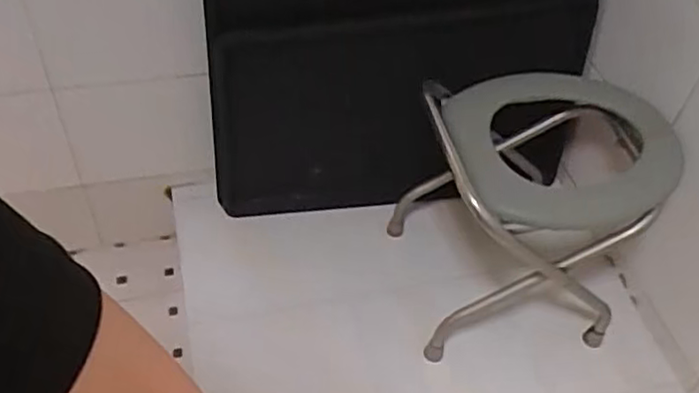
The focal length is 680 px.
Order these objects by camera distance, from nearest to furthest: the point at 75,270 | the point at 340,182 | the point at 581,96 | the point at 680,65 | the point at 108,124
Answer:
1. the point at 75,270
2. the point at 680,65
3. the point at 581,96
4. the point at 108,124
5. the point at 340,182

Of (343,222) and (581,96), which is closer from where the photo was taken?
(581,96)

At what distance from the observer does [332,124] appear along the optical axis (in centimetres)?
135.6

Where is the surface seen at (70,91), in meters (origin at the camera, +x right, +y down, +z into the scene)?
(-0.499, -0.188, 1.229)

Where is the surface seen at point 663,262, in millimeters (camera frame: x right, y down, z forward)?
(547, 115, 1184)

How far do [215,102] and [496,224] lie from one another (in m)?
0.729

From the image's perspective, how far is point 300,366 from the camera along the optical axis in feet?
3.970

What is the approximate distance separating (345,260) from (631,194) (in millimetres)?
555

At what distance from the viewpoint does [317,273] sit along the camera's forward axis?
4.183 feet

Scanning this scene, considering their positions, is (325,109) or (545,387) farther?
(325,109)

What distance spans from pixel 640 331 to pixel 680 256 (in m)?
0.156

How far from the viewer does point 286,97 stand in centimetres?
134.9

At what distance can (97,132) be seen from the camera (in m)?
1.270

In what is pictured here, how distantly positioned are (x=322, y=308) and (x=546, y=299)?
413mm

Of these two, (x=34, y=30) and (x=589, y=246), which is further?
(x=34, y=30)

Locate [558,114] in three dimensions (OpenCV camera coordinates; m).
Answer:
(0.354, -0.139, 1.151)

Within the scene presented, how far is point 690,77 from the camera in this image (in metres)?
0.990

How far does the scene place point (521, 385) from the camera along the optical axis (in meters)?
1.188

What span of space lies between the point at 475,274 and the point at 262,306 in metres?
0.403

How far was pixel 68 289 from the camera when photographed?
0.244 metres

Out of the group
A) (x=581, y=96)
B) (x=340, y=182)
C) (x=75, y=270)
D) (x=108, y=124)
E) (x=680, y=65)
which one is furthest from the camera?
(x=340, y=182)

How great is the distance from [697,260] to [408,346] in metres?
0.508

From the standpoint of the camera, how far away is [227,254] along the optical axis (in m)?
1.272
